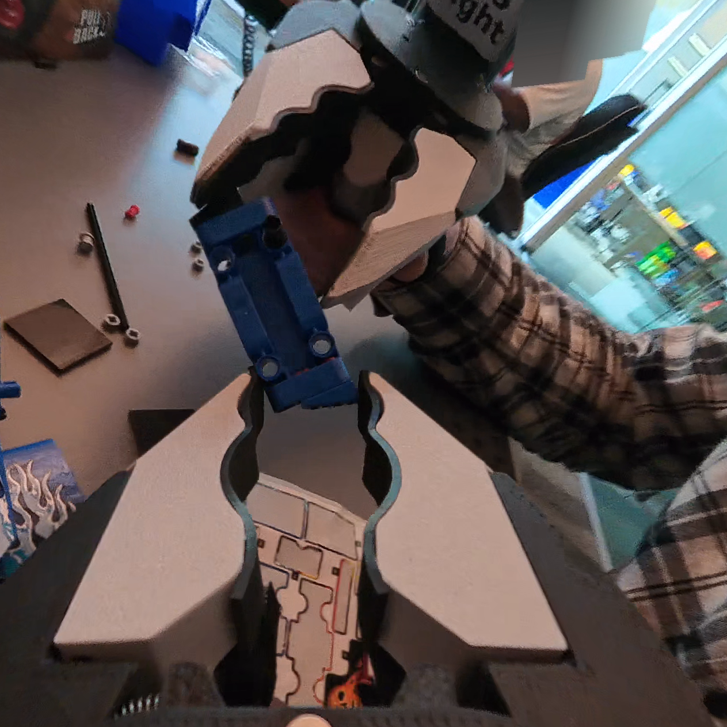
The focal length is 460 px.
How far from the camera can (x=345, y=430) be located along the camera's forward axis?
0.29 metres

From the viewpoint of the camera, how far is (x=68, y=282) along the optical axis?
0.748 ft

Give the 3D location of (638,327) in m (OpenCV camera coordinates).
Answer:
(2.145, -0.220, 4.069)

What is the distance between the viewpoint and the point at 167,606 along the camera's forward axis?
0.197 feet

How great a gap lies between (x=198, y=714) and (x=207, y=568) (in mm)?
24

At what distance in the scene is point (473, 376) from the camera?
0.35 metres

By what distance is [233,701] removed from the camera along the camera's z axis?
0.15 m

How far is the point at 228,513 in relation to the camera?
7.8cm

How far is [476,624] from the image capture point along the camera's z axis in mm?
63

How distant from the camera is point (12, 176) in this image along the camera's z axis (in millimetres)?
251

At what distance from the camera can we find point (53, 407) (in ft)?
0.59

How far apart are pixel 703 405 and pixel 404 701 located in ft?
1.25

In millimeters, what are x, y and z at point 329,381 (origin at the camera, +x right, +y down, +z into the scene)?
(-10, 7, 127)

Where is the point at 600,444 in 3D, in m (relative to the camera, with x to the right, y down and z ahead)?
(0.184, 0.070, 0.388)
